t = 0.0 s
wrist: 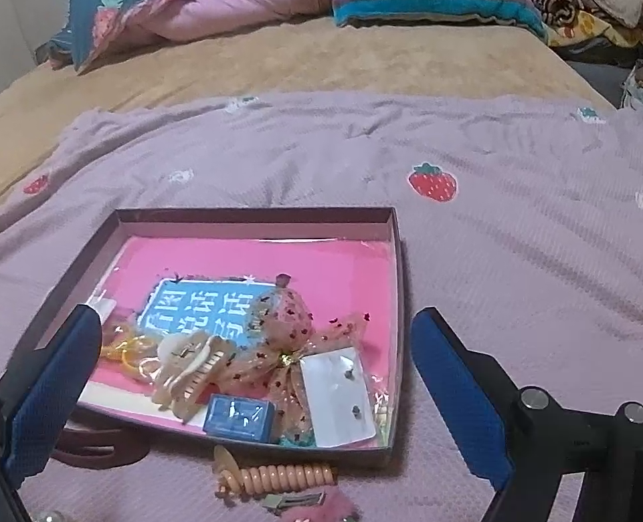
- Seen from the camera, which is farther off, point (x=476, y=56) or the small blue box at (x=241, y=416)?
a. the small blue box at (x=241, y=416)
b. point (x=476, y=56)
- b
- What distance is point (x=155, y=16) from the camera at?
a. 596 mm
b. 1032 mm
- b
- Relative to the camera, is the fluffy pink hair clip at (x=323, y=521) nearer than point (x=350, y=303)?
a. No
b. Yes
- b
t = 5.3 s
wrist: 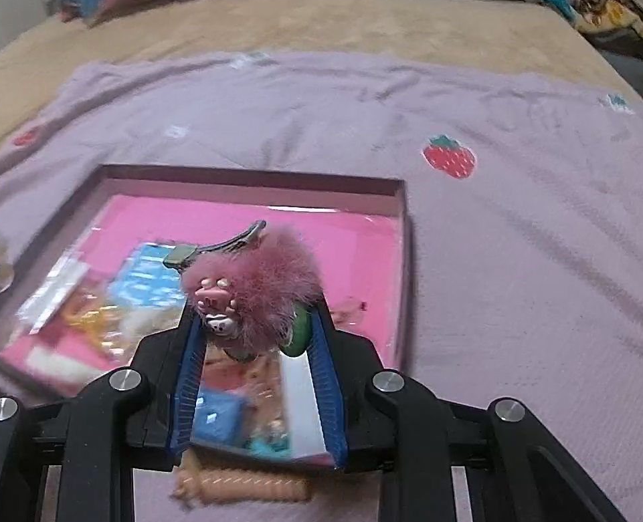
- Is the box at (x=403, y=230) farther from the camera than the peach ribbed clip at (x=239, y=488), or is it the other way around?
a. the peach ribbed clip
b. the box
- b
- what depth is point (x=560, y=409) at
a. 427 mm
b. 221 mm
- b
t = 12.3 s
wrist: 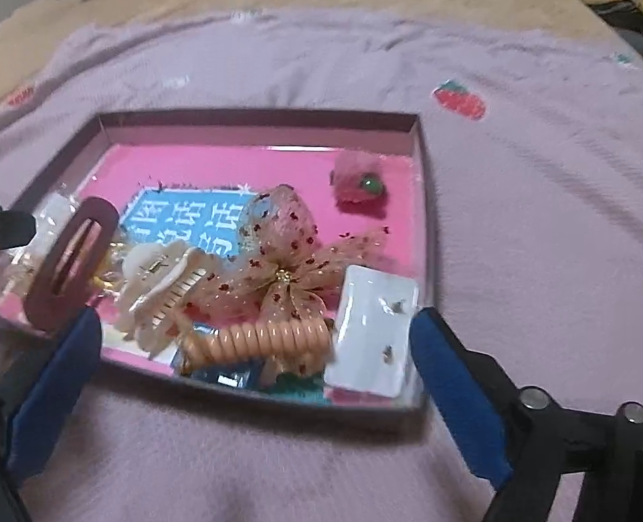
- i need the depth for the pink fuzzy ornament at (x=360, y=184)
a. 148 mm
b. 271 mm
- b
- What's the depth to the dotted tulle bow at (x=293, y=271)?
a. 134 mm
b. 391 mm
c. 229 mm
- c
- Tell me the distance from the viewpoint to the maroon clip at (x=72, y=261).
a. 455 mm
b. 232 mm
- b
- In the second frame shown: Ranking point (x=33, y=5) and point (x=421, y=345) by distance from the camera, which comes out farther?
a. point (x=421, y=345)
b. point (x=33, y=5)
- b
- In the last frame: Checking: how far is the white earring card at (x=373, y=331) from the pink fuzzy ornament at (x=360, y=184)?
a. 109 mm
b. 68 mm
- a
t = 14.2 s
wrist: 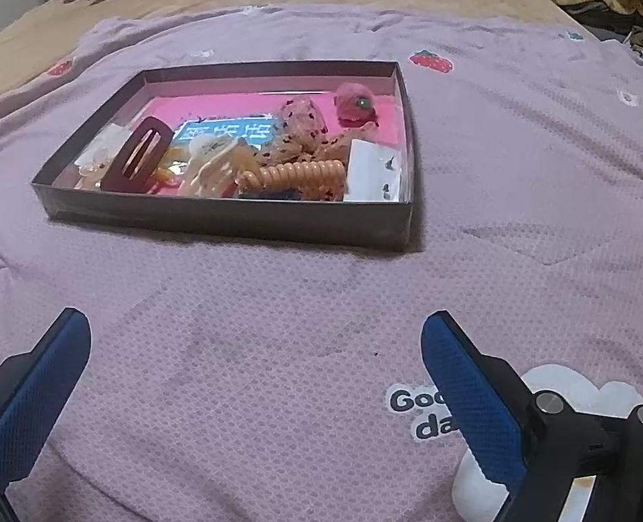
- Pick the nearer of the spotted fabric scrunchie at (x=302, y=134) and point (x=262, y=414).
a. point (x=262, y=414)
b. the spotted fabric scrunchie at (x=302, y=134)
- a
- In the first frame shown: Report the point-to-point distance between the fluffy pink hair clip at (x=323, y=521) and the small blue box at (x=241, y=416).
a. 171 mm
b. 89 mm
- b
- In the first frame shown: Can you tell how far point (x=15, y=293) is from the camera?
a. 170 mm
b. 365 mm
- b
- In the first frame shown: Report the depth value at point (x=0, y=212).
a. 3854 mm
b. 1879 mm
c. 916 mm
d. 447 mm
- d
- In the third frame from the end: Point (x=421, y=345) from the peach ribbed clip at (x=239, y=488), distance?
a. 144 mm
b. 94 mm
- a
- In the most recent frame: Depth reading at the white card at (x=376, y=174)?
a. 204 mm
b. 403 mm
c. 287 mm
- c
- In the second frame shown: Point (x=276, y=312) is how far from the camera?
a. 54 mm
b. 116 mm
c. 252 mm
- b
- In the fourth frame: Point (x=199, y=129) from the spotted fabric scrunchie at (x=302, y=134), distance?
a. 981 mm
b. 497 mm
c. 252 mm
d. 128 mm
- d
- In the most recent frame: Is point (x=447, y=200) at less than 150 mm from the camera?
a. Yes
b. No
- b
